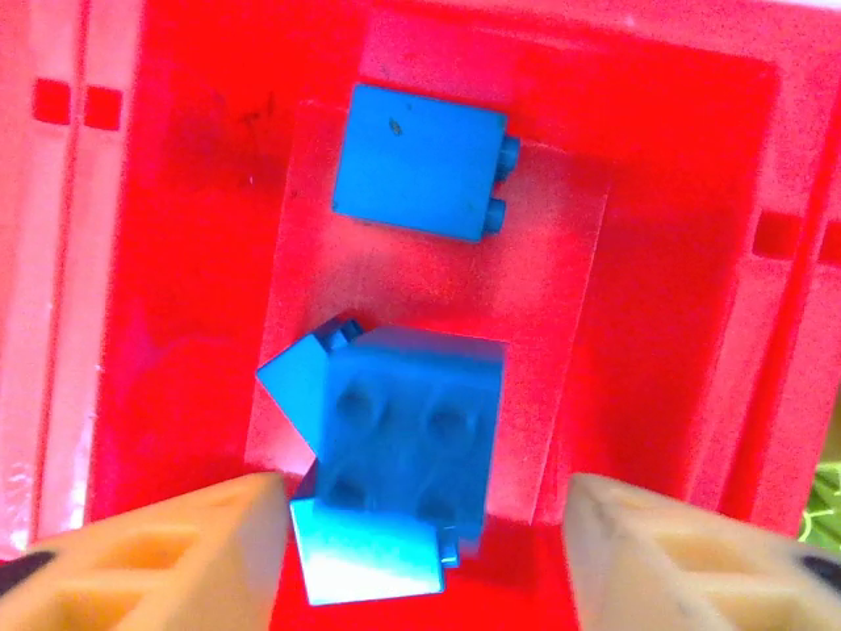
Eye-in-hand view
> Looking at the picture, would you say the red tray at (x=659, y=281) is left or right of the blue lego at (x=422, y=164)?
Right.
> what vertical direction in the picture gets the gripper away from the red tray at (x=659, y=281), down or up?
Down.
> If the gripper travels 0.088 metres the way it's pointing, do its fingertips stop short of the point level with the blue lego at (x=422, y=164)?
Nope.
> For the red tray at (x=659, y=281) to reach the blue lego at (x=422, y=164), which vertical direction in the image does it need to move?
Up.
